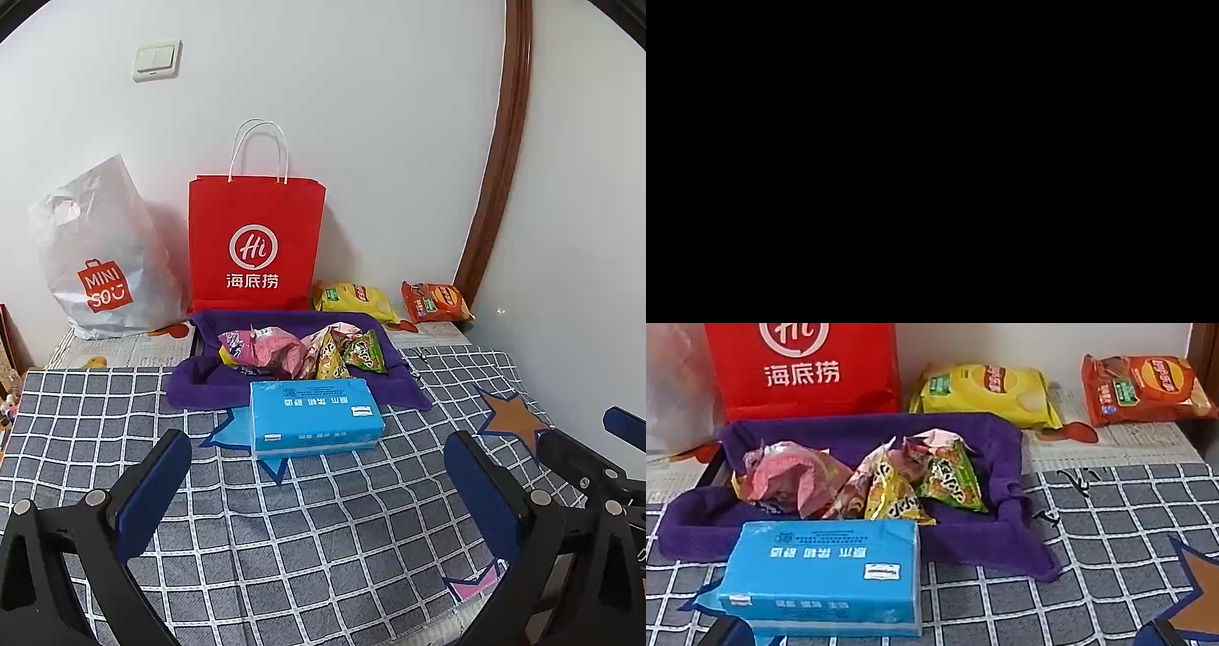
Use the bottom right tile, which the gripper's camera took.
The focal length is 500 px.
20 cm: is the blue tissue pack @ [826, 576] wider than that? no
Quick one: depth of the blue tissue pack @ [826, 576] (cm)? 36.2 cm
